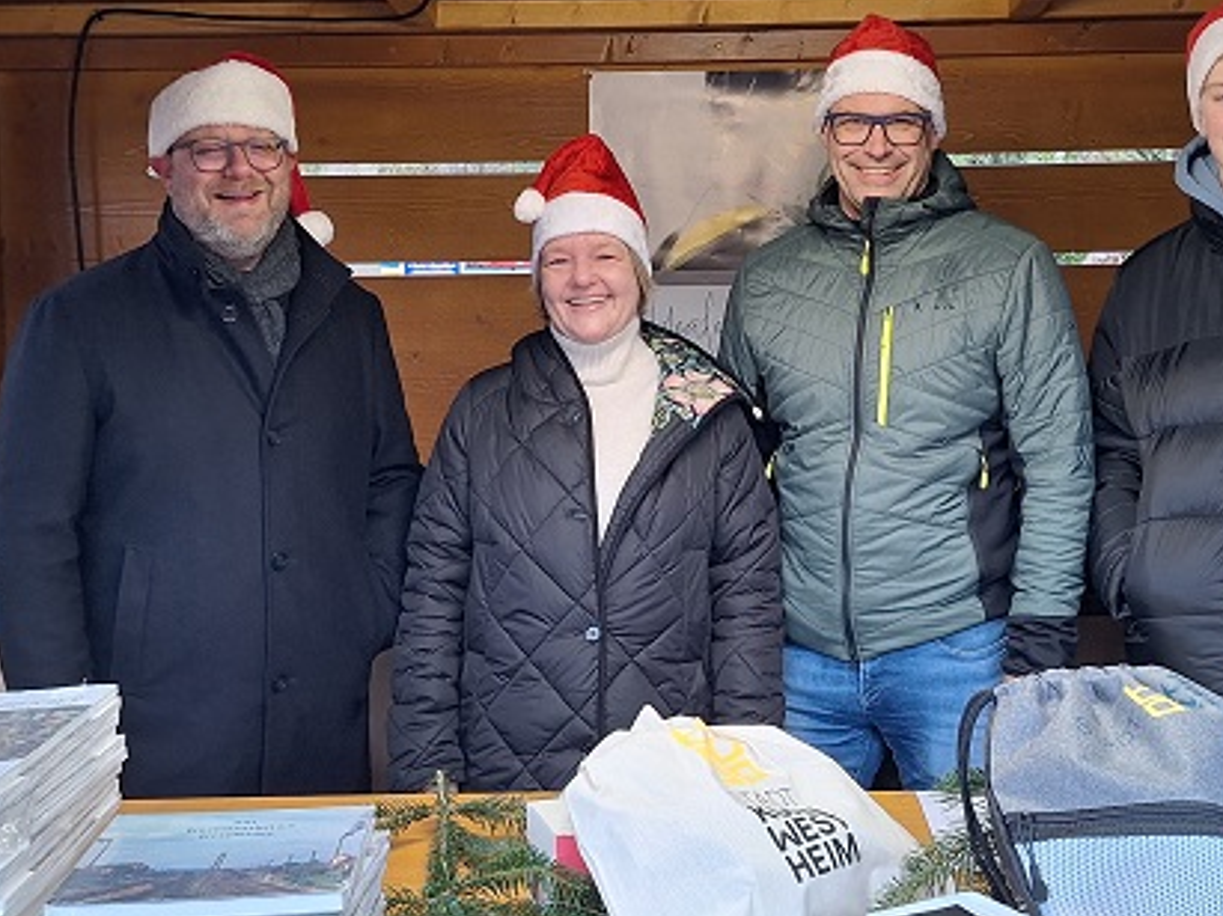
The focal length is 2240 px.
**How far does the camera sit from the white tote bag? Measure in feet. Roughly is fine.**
6 feet

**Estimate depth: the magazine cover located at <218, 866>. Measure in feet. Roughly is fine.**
6 feet

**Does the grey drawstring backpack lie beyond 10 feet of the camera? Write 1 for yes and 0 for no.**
0

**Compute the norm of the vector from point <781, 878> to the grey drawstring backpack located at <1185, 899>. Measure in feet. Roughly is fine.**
1 foot

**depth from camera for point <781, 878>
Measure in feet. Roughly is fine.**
6 feet

